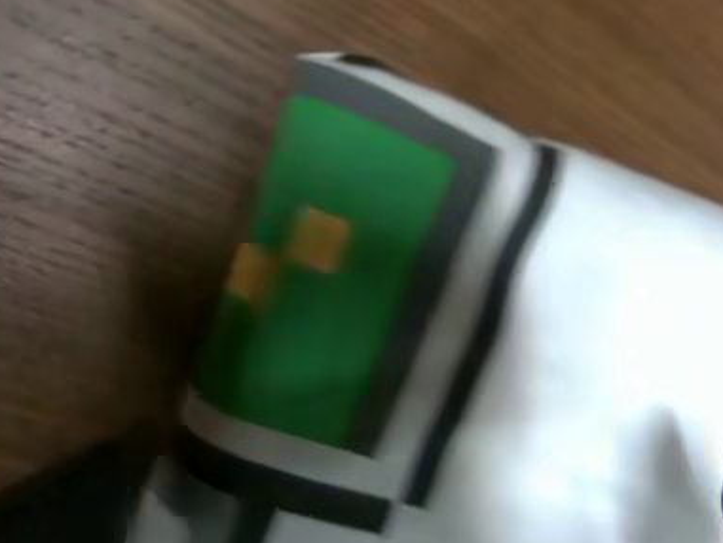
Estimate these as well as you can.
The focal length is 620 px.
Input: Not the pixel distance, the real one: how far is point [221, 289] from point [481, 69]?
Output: I'd say 7 centimeters.
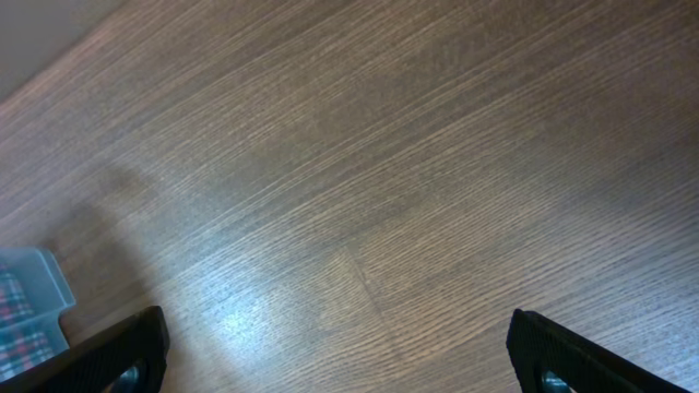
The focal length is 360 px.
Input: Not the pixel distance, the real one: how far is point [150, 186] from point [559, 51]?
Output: I'd say 34 centimeters.
